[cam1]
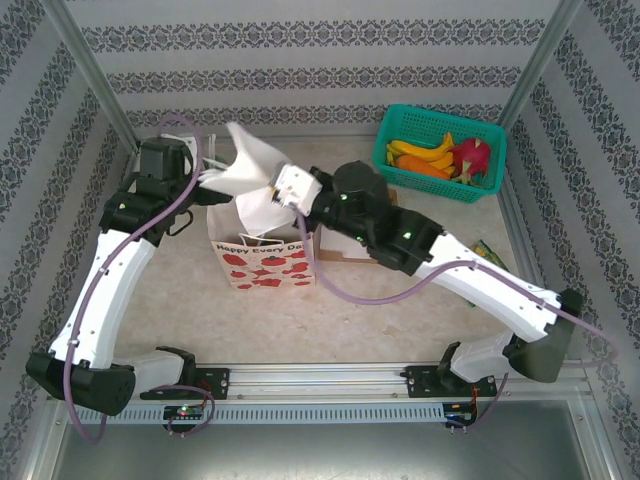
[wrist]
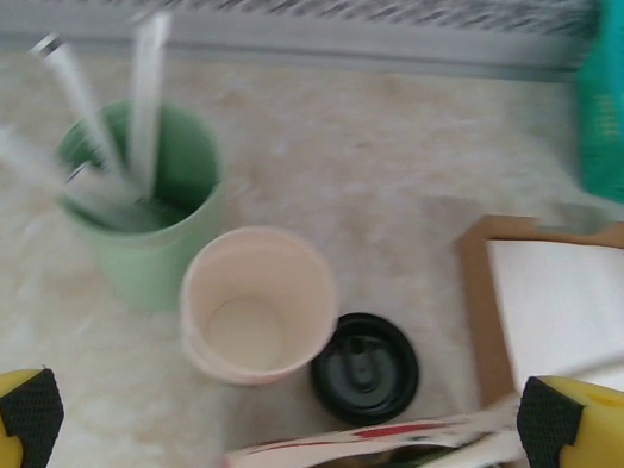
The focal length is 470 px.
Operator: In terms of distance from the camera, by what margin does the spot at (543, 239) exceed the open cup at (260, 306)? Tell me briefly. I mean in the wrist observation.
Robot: Something like 13.7 centimeters.
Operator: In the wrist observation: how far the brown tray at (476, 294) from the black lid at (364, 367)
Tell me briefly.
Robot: Roughly 13.4 centimeters in a straight line.
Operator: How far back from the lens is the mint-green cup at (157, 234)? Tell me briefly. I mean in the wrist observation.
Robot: Around 26.9 centimeters.
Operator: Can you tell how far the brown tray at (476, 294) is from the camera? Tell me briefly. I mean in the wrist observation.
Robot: Roughly 44.9 centimeters from the viewpoint.
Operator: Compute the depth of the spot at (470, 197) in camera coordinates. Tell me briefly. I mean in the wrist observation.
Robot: Around 52.4 centimeters.
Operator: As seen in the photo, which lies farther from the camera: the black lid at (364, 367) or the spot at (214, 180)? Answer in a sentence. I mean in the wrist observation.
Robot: My answer is the black lid at (364, 367).
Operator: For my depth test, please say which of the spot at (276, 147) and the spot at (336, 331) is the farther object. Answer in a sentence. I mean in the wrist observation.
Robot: The spot at (276, 147) is the farther one.
